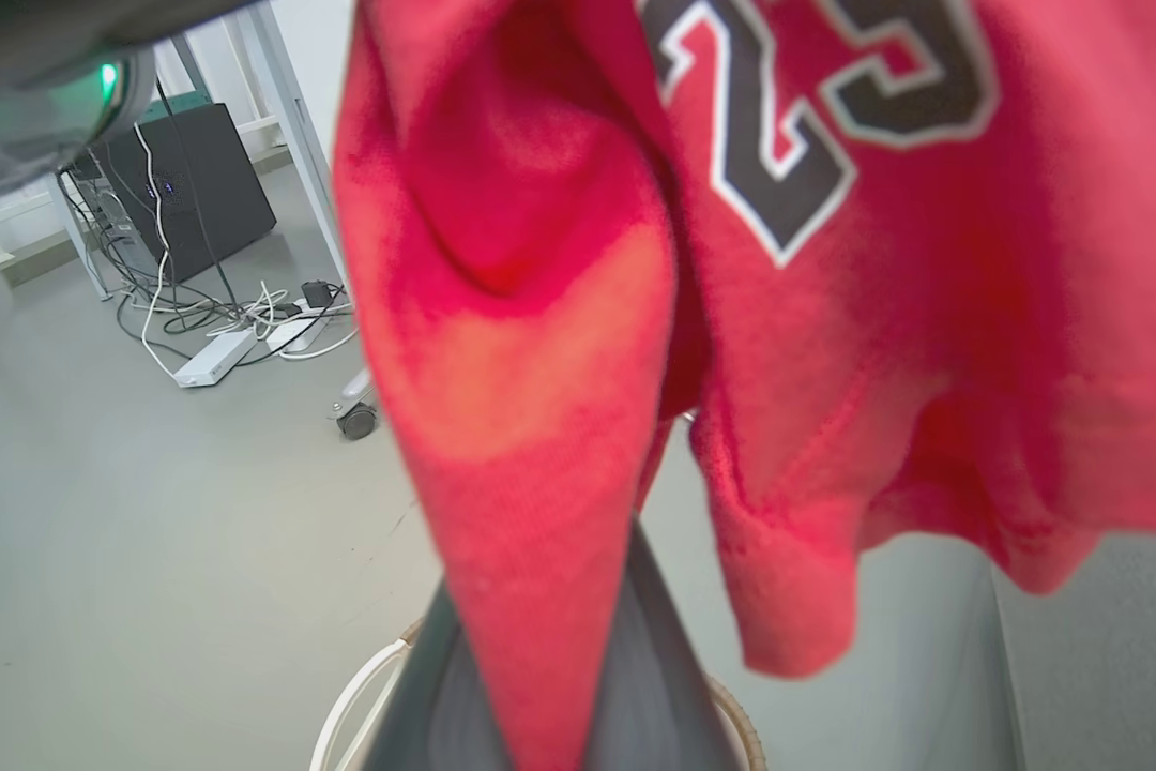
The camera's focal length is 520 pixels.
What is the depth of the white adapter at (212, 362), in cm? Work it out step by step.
Actual size ≈ 20.9 cm
Edge pixels: (185, 387), (250, 329)
Size in the image = sqrt((250 - 185)^2 + (387 - 329)^2) = 87 px
Distance from the camera = focal length * actual size / size in the image = 520 * 20.9 / 87 = 124.9 cm
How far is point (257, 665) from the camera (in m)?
0.604
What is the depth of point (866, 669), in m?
0.508
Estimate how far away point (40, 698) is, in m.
0.596
